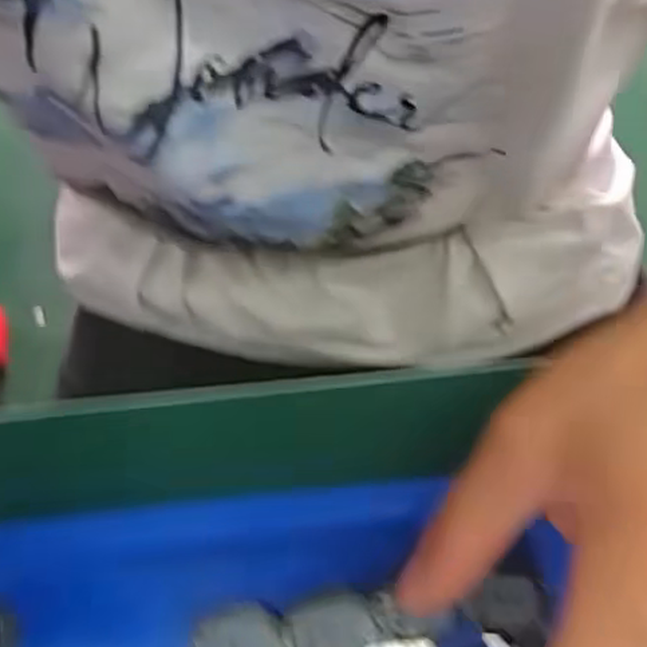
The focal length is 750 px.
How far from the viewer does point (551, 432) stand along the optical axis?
0.182 meters

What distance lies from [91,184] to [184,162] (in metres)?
0.063

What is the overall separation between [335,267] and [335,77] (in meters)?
0.145

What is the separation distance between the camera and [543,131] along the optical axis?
27.8 cm

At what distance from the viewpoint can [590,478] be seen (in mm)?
168

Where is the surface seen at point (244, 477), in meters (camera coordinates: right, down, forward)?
(-0.030, 0.063, 0.310)

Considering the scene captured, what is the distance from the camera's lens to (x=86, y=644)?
0.820ft

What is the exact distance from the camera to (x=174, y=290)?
419 mm

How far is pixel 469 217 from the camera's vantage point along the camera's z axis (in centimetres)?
33.6

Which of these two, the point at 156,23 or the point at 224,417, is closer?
the point at 156,23

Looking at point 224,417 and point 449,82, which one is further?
point 224,417

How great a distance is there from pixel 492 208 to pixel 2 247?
997 millimetres

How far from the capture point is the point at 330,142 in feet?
0.954

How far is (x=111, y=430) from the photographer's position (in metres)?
0.297

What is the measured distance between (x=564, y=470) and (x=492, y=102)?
0.478 feet

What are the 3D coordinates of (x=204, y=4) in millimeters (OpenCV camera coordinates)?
(-34, -96, 241)

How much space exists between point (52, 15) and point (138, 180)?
8.2 centimetres

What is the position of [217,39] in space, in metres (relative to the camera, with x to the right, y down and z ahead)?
(-0.032, -0.090, 0.253)

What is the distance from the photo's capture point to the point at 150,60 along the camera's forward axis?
0.254m

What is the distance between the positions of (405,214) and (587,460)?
17.9 centimetres
